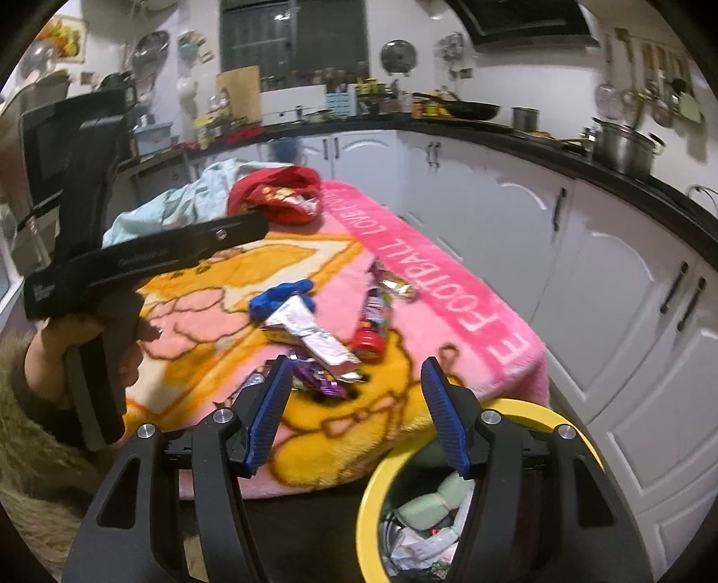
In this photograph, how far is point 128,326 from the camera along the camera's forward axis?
0.445 ft

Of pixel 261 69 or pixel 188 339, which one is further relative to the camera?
pixel 261 69

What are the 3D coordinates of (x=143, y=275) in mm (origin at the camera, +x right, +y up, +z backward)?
(-99, 9, -100)

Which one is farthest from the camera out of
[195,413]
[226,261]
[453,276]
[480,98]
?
[480,98]

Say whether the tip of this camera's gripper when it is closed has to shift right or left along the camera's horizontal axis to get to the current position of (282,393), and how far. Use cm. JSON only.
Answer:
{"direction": "left", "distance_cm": 3.2}

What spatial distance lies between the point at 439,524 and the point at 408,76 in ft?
8.241

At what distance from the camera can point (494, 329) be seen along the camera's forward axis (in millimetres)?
292

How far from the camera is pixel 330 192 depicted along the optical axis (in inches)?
29.30

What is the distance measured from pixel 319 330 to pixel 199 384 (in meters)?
0.144

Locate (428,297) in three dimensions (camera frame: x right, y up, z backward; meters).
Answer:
(0.092, -0.004, -0.347)

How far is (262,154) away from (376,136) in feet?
2.227

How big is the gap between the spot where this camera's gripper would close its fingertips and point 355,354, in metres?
0.137

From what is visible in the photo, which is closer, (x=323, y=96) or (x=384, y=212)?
(x=384, y=212)

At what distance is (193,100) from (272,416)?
7.157 ft

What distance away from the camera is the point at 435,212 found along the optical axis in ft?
4.321

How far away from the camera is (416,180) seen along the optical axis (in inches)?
55.83

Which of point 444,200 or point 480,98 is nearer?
point 444,200

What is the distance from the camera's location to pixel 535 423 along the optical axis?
24.0cm

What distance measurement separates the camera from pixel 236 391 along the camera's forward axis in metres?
0.239

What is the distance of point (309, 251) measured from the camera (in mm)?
456

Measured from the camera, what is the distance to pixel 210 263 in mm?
444

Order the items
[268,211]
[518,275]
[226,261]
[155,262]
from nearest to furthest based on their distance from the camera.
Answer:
[155,262] < [226,261] < [268,211] < [518,275]

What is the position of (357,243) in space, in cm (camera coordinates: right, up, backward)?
(0.1, 8.7, -47.3)

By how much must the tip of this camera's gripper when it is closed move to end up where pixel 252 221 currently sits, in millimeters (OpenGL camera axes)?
(-64, 81, -26)

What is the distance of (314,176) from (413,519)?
0.691 metres

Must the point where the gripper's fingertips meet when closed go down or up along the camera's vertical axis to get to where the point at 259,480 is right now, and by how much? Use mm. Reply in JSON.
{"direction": "down", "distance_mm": 114}

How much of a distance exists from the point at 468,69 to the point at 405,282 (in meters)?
1.921
